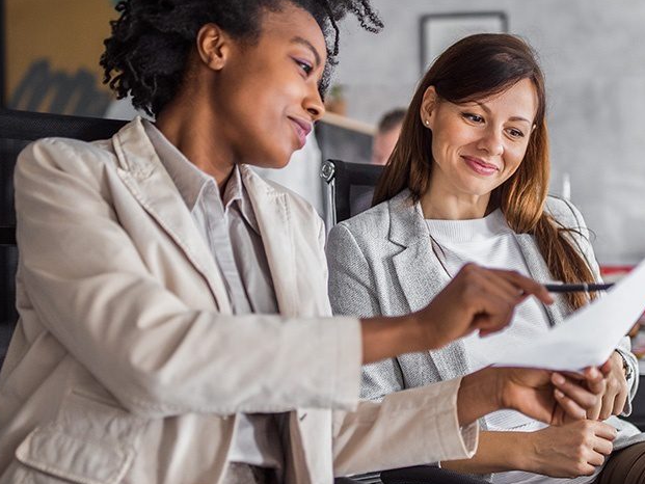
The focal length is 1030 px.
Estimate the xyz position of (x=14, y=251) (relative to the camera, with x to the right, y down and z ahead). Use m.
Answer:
(-0.44, 0.01, 1.49)

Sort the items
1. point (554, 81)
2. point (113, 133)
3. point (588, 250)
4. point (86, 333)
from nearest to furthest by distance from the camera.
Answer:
point (86, 333) < point (113, 133) < point (588, 250) < point (554, 81)

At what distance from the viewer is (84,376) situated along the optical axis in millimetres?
1175

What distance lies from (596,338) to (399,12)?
5408mm

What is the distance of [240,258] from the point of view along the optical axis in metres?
1.39

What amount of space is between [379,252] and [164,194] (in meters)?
0.76

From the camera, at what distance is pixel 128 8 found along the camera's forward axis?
1401 millimetres

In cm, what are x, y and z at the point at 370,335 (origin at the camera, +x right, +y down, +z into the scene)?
(5, 10, 109)

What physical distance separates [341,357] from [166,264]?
26 centimetres

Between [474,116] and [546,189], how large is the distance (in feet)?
0.75

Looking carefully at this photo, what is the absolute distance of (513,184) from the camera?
205cm

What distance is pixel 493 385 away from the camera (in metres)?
1.39

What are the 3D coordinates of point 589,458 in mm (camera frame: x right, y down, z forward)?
(423, 343, 1623)

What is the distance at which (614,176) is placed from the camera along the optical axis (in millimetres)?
5995

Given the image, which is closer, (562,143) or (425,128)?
(425,128)

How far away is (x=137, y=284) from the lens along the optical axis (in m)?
1.09

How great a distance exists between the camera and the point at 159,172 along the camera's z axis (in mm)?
1261

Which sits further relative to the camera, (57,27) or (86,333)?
(57,27)

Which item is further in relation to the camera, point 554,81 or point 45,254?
point 554,81

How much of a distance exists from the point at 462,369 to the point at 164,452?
787 mm

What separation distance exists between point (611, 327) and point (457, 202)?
0.98 metres

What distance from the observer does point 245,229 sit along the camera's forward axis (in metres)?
1.40

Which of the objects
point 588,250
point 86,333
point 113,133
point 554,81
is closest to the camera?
point 86,333
